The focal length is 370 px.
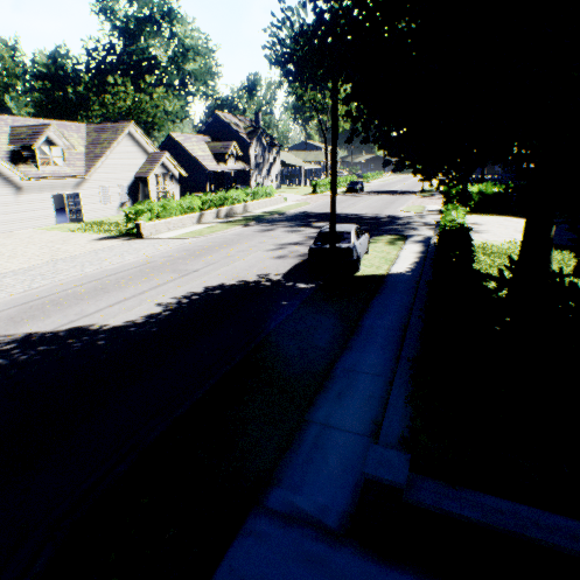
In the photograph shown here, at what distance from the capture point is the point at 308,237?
21.5 meters

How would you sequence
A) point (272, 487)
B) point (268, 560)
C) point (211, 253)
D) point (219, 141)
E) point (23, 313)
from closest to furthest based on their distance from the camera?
1. point (268, 560)
2. point (272, 487)
3. point (23, 313)
4. point (211, 253)
5. point (219, 141)

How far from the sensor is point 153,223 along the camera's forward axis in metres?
22.2

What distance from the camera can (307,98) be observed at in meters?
55.8

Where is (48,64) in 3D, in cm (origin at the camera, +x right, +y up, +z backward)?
(-4681, 4376, -6938)

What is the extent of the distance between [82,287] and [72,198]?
1805 centimetres

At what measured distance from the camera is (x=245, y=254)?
57.6 ft

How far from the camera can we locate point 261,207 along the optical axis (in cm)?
3497

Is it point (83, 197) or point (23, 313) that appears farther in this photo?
point (83, 197)

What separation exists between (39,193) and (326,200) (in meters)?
27.6

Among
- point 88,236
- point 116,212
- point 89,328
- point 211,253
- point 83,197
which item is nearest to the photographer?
point 89,328

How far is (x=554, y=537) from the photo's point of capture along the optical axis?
3.65m

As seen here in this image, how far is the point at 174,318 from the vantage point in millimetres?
10602

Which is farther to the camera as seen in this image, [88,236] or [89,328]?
[88,236]

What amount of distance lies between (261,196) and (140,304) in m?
28.0

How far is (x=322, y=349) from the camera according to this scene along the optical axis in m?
8.56

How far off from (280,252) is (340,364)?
35.0 feet

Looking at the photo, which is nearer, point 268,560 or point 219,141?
point 268,560

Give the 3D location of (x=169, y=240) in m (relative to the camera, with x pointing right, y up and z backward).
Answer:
(-6.69, 2.78, -20.72)

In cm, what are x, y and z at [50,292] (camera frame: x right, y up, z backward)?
(-813, -5, -1276)

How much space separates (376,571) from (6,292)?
45.8 ft

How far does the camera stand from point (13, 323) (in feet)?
33.8

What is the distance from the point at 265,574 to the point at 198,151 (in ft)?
153
